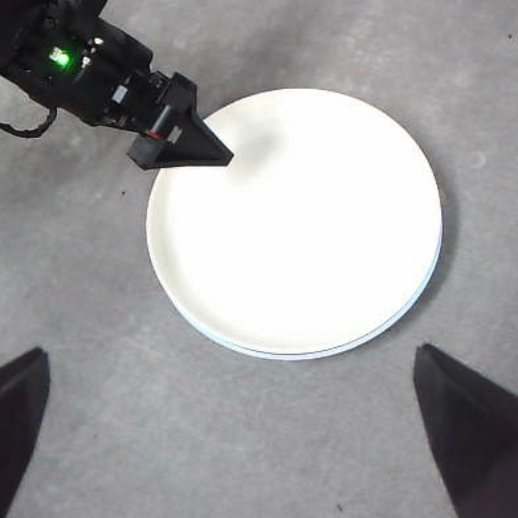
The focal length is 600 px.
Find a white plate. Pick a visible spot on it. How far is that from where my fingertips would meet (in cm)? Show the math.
Where the fingertips would meet: at (236, 365), depth ≈ 12.3 cm
White plate: at (293, 251), depth ≈ 43.1 cm
Forward = object depth - fingertip depth = 43.1 - 12.3 = 30.8 cm
Right of the fingertips ≈ 4.4 cm
Down from the fingertips ≈ -0.9 cm
Distance = √(forward² + right² + down²) = √(30.8² + 4.4² + (-0.9)²) = 31.1 cm
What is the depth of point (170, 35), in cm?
57.7
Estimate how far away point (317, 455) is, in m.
0.360
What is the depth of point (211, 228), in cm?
44.6
